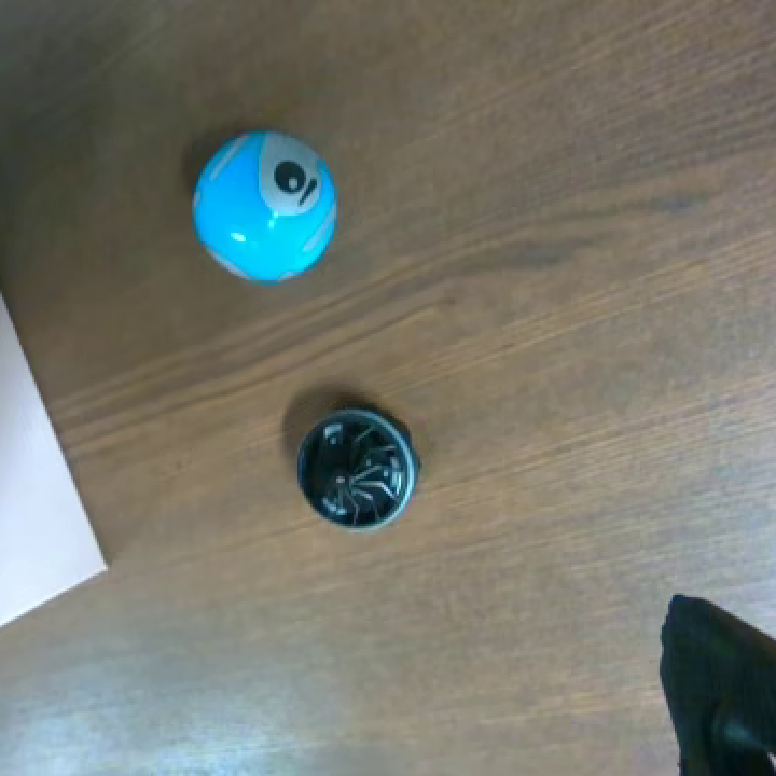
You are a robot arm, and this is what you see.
best vertical move in the frame to get away from the blue ball at [264, 208]: down
Compared with the jaws, the blue ball at [264, 208] is further to the left in the image.
